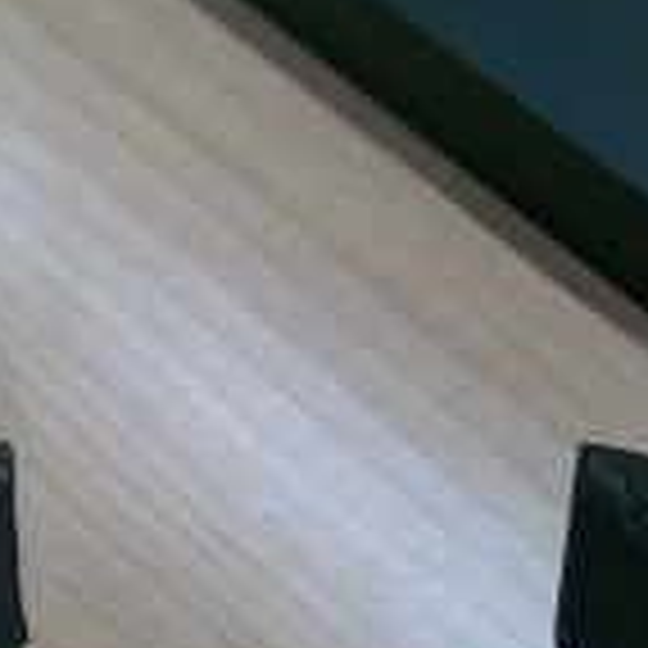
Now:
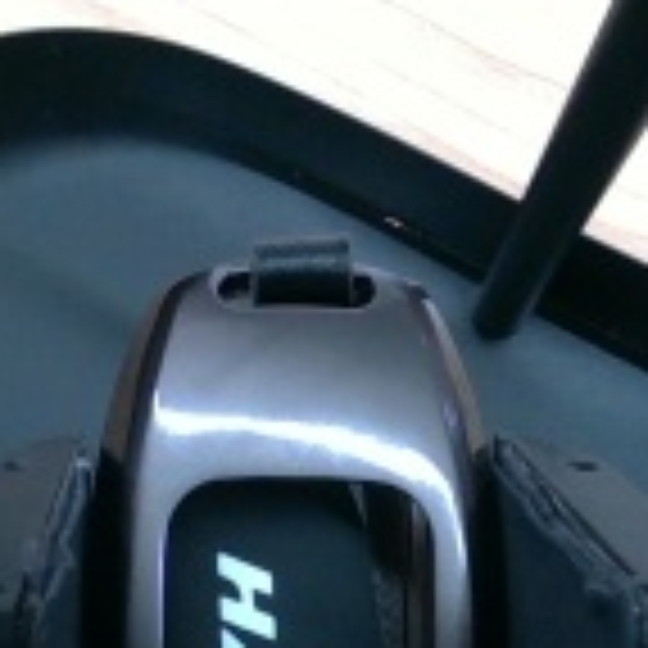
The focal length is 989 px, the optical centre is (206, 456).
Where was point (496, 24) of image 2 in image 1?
out of view
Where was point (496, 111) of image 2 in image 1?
out of view
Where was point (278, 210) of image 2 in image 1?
out of view
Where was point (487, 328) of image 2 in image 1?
out of view
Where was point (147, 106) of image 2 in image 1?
out of view
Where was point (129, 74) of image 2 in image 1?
out of view
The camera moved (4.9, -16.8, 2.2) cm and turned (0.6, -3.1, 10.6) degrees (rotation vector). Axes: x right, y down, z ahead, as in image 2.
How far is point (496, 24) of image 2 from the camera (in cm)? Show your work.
Match in image 1: out of view, so can't triangulate
Estimated depth ≈ 24.2 cm
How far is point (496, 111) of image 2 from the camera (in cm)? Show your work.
Match in image 1: out of view, so can't triangulate
Estimated depth ≈ 23.6 cm
